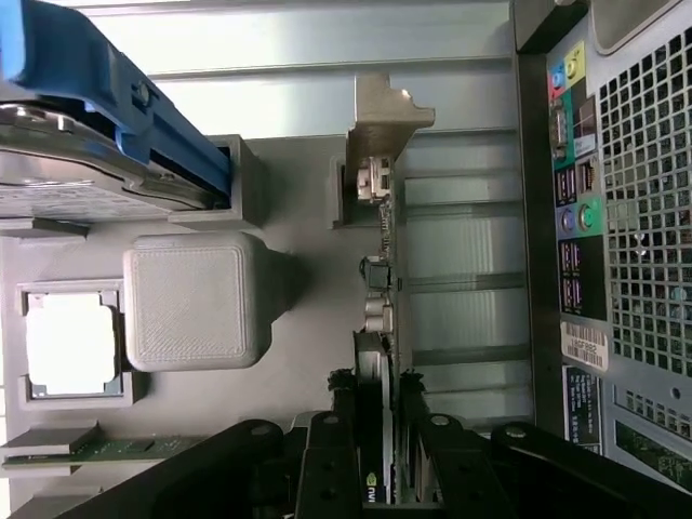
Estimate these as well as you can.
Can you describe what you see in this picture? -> My black gripper is at a circuit card with a metal end bracket, above a grey fixture holding computer parts, with a computer's port panel and vented grille on the right.
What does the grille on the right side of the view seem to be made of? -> Metal
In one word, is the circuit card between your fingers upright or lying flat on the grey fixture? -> Upright
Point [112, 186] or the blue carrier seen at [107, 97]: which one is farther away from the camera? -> Point [112, 186] lies farther out.
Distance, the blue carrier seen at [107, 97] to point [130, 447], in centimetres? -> My estimate is 19.0 centimetres.
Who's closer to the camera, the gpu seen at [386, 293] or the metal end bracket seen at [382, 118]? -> The metal end bracket is closer.
